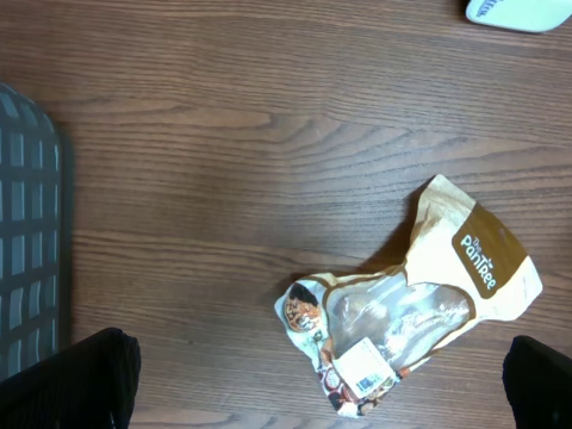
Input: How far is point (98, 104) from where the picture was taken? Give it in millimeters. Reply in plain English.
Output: The camera is separated from point (98, 104) by 365mm.
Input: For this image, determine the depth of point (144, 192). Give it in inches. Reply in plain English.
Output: Point (144, 192) appears at a camera distance of 14.4in.
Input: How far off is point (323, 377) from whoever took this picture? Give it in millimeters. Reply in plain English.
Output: In this image, the depth of point (323, 377) is roughly 339mm.
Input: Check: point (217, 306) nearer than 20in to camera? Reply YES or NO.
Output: YES
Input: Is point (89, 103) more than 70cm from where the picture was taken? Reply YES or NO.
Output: NO
